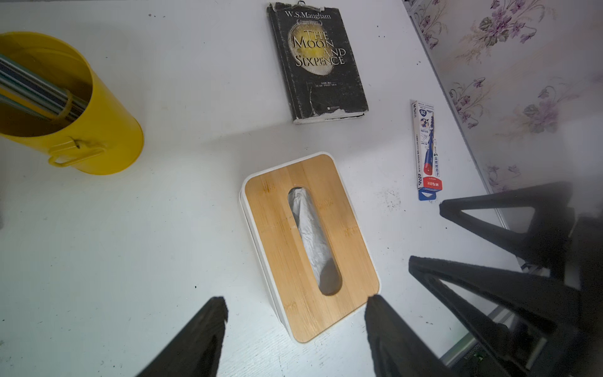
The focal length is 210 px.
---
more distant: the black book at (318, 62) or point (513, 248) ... The black book at (318, 62)
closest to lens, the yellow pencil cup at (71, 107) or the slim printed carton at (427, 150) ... The yellow pencil cup
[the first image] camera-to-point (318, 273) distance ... 9.9 inches
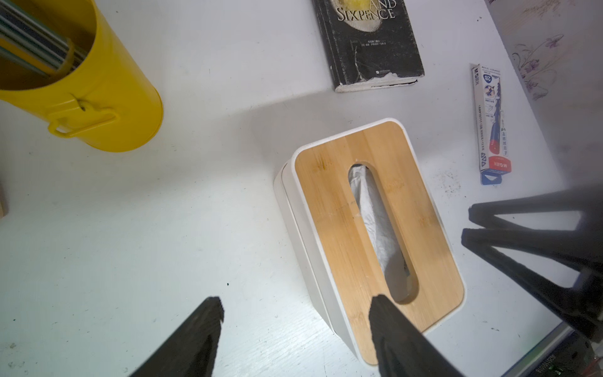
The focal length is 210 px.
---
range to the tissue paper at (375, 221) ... 8.5 inches
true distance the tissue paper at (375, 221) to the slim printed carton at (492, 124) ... 12.6 inches
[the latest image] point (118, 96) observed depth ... 6.8 inches
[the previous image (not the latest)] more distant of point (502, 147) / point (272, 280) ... Point (502, 147)
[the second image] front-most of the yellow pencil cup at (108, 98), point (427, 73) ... The yellow pencil cup at (108, 98)
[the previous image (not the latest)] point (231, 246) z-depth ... 12.1 inches
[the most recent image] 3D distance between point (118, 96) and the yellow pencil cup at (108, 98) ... 0.4 inches
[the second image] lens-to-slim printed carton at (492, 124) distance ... 14.1 inches
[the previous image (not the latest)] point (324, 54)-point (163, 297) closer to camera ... Point (163, 297)
